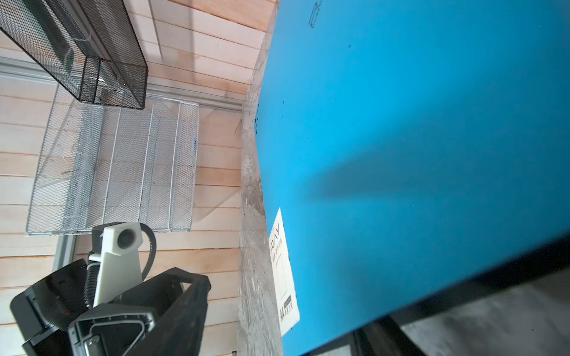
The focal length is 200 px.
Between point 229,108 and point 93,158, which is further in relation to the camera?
point 229,108

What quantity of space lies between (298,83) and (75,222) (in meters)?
0.636

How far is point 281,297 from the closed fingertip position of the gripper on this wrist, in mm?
95

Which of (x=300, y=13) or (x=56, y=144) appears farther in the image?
(x=56, y=144)

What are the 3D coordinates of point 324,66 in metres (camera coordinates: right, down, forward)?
(0.028, -0.055, 0.107)

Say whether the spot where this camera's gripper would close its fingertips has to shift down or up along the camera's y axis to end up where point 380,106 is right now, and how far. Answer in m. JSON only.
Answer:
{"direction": "up", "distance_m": 0.074}

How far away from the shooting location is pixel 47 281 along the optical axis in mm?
238

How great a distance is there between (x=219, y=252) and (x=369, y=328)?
2.004 ft

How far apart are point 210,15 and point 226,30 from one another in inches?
1.56

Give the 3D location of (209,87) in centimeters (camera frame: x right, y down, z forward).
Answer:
(-19.8, -25.9, 63.1)

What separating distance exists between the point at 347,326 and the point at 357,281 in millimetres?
21

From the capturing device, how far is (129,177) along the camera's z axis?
54.5cm

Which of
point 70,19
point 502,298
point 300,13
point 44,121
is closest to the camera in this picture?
point 502,298

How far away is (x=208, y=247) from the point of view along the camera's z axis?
617 millimetres

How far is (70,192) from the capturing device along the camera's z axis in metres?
0.501

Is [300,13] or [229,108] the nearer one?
[300,13]

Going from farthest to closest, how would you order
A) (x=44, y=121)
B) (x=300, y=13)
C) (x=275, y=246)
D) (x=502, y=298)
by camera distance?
(x=44, y=121) → (x=275, y=246) → (x=300, y=13) → (x=502, y=298)

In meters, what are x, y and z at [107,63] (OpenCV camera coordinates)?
(-0.379, -0.242, 0.461)

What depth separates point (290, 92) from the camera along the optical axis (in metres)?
0.172

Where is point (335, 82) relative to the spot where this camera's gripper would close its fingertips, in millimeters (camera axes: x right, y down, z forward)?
(35, -97, 13)

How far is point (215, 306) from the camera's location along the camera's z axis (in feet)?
1.958

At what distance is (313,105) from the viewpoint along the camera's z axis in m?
0.129

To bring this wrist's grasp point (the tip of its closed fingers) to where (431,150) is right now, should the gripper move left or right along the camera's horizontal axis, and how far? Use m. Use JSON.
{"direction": "right", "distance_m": 0.047}

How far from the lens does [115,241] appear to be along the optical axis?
0.751ft

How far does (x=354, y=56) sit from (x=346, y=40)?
0.043 ft

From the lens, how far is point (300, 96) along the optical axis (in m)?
0.150
